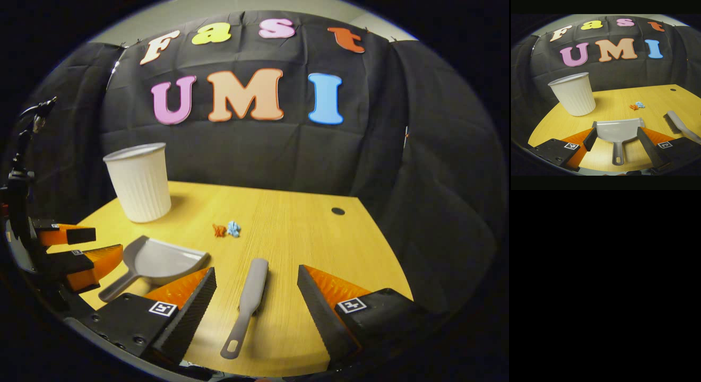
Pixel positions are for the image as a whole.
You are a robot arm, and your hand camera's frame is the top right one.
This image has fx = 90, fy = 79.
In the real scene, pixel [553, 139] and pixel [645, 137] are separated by 0.12 metres, point to point.
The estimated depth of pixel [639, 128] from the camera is 0.13 metres.
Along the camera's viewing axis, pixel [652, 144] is 0.07 metres out.
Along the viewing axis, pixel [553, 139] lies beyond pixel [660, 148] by 0.02 metres.
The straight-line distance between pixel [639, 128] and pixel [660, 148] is 0.07 metres.
